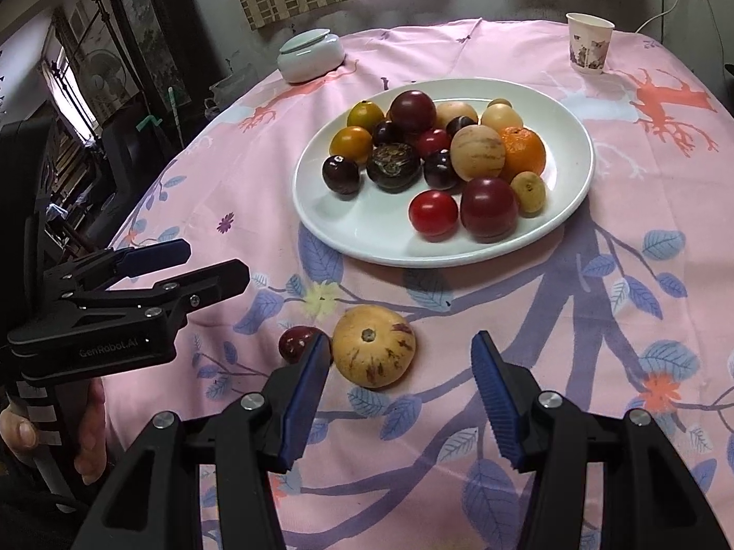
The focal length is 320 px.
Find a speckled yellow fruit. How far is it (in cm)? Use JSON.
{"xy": [374, 346], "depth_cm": 15.9}
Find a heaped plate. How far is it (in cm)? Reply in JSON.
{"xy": [573, 189], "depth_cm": 19.7}
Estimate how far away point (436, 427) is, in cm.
15.3
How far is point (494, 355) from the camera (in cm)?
10.3
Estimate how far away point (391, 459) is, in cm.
14.6
